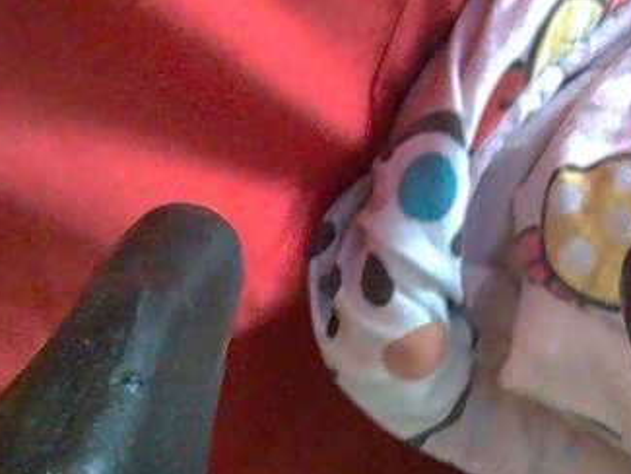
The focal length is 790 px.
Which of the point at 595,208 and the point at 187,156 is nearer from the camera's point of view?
the point at 187,156

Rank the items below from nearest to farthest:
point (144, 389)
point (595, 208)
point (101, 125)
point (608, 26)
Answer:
point (144, 389), point (101, 125), point (595, 208), point (608, 26)

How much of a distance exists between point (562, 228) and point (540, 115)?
0.060 meters

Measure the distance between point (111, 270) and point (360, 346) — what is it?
23.4 centimetres

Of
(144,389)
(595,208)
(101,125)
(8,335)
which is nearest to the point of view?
(144,389)

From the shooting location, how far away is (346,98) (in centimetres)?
27.9

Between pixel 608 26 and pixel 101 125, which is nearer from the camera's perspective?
pixel 101 125

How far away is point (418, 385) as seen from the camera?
1.033 feet

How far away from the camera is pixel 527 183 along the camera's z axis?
1.061ft

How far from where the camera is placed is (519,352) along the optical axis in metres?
0.304

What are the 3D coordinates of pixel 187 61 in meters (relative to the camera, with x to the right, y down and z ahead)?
(-0.030, -0.041, 0.185)

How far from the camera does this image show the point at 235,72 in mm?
203

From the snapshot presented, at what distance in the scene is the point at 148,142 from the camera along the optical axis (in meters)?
0.195

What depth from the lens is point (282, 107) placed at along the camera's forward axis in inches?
9.43

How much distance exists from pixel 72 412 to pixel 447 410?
285 mm

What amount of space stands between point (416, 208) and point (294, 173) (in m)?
0.052

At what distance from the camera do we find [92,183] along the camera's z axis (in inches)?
7.43

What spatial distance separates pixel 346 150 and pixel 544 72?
0.095 metres

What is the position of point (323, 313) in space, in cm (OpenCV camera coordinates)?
(0.3, 3.1, 32.0)

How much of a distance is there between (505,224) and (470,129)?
51 millimetres

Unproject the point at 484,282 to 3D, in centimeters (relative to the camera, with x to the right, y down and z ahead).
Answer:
(7.5, 2.0, 34.3)

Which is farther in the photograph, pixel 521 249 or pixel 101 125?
pixel 521 249

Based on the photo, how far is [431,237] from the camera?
0.300m
